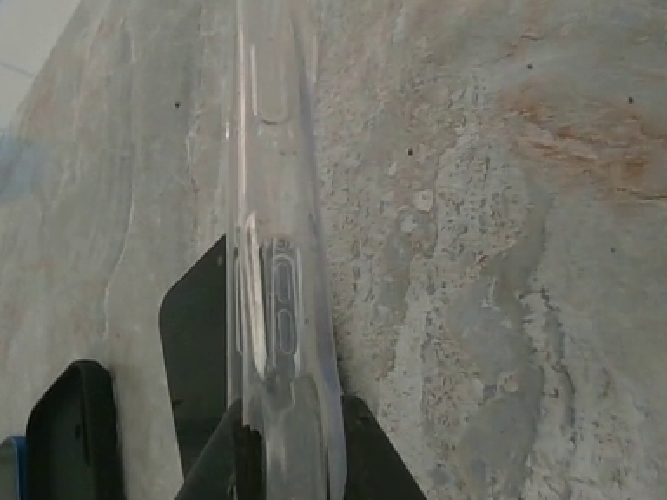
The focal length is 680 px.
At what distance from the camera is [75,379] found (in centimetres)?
28.9

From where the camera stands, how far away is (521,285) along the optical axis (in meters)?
0.153

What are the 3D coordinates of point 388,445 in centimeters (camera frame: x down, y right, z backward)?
(2.2, 0.6, -8.0)

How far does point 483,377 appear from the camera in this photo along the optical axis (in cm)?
15.6

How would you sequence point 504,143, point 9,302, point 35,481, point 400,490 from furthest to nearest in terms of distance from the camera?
point 9,302
point 35,481
point 504,143
point 400,490

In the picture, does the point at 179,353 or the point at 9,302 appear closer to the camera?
the point at 179,353

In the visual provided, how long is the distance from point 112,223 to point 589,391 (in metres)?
0.232

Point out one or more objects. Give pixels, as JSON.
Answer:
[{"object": "clear phone case", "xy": [270, 202]}]

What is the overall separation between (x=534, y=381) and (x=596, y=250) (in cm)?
3.0

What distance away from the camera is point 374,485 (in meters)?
0.070

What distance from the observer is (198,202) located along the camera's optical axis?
25.7 centimetres

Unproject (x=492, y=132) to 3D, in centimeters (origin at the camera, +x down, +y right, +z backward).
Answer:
(-2.8, 3.8, -16.4)

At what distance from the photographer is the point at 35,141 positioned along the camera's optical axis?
413mm

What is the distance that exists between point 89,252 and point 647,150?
0.260 metres

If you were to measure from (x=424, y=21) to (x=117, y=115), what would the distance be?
0.195 m

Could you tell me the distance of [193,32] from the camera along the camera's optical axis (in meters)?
0.283

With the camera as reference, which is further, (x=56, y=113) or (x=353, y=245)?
(x=56, y=113)

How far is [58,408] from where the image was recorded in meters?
0.305
